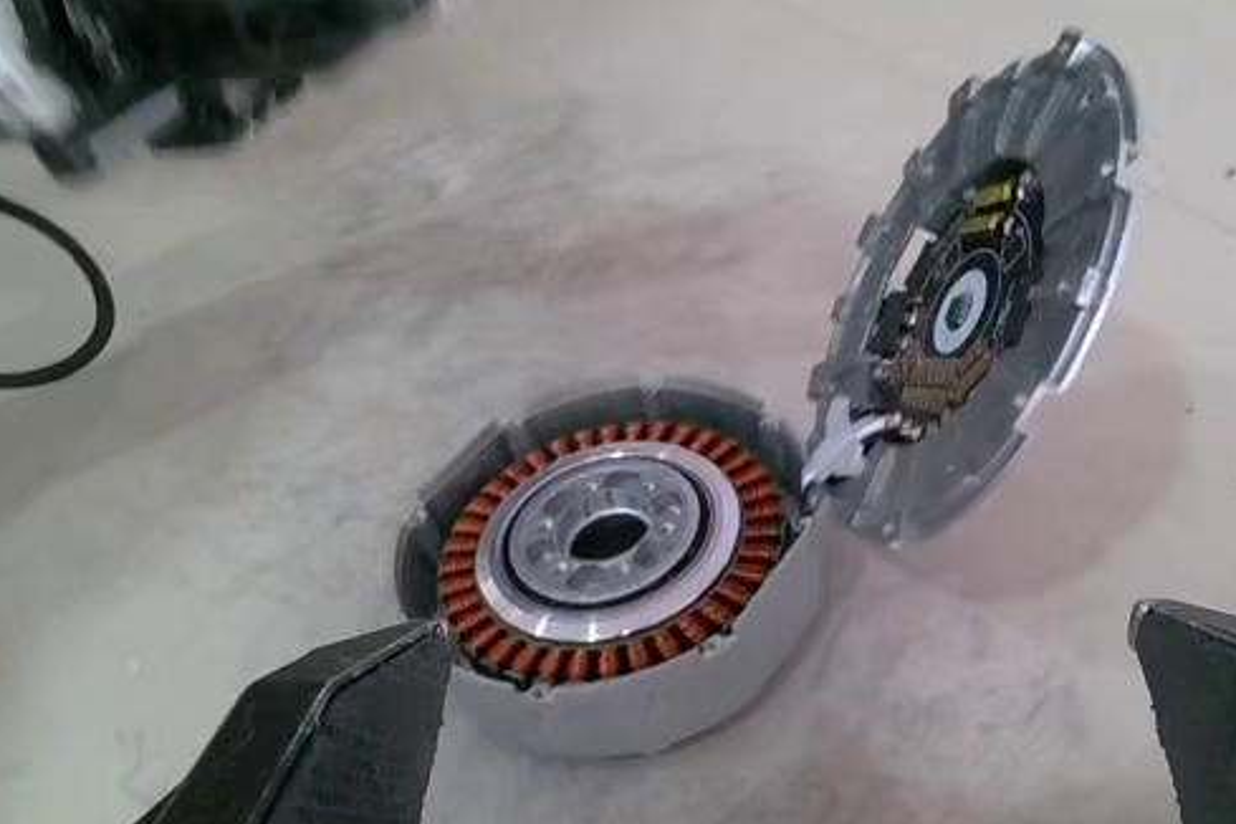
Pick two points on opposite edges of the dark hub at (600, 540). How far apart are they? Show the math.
Real size ~ 1.8 cm
Opposite edges: (571, 555), (641, 520)
Size in pixels = sqrt((641 - 571)**2 + (555 - 520)**2) = 78 px
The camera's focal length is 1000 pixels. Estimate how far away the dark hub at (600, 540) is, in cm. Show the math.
Depth = focal length * real size / size in pixels = 1000 * 1.8 / 78 = 23.1 cm
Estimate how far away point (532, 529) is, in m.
0.221
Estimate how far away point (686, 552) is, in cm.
20.9
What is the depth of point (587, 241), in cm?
36.1
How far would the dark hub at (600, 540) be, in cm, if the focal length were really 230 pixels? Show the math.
Depth = focal length * real size / size in pixels = 230 * 1.8 / 78 = 5.3 cm
